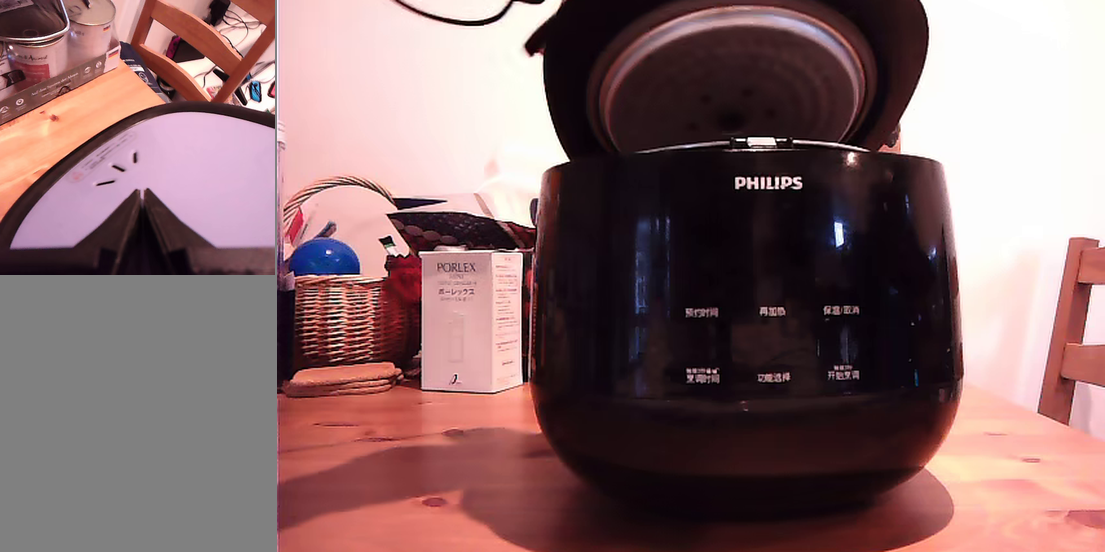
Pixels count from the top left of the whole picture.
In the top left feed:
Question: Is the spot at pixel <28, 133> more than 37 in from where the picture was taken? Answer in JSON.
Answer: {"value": false}

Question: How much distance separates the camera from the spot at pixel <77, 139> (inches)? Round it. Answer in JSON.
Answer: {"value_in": 17}

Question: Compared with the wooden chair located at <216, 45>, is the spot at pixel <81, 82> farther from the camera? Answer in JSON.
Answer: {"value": false}

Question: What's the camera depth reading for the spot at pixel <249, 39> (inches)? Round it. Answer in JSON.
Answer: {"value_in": 47}

